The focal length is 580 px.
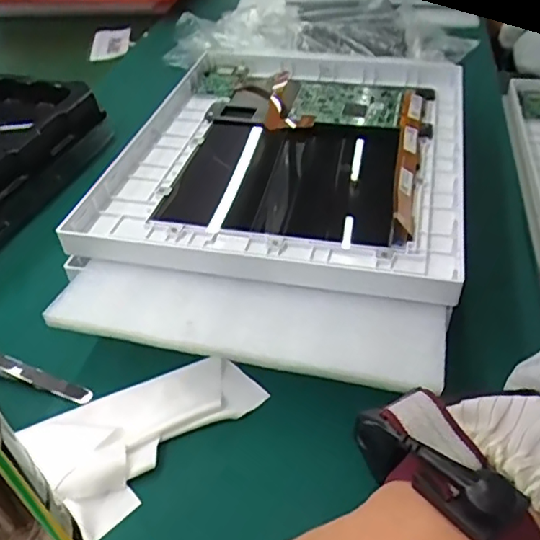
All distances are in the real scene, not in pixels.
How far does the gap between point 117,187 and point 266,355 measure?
20.0 cm

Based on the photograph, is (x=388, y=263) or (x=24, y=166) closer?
(x=388, y=263)

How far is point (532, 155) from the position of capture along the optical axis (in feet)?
1.75

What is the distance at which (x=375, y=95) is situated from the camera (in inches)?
19.25

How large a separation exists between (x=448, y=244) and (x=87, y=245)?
230 mm

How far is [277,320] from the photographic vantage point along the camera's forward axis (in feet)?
1.09

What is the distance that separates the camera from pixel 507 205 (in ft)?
1.61

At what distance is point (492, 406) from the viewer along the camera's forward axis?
22.1cm

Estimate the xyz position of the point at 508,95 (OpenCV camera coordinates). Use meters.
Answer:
(0.257, -0.188, 0.621)

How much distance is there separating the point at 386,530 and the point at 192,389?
0.560 feet

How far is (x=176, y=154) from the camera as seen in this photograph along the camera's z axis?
46.6cm

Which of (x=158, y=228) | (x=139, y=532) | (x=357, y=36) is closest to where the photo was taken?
(x=139, y=532)

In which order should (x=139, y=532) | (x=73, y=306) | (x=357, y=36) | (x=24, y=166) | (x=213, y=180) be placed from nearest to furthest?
(x=139, y=532) < (x=73, y=306) < (x=24, y=166) < (x=357, y=36) < (x=213, y=180)

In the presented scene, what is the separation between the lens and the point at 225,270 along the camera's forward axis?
358 mm

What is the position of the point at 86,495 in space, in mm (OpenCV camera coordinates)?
(-92, 113, 289)

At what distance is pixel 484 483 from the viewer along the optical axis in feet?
0.61

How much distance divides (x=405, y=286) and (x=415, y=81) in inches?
12.48

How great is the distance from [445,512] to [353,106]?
0.38 metres

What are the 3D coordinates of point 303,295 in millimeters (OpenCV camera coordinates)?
(20, 15, 343)

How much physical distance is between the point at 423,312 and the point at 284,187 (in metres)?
1.45

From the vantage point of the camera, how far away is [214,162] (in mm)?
1466

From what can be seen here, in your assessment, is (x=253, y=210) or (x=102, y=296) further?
(x=253, y=210)

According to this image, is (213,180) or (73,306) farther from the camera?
(213,180)
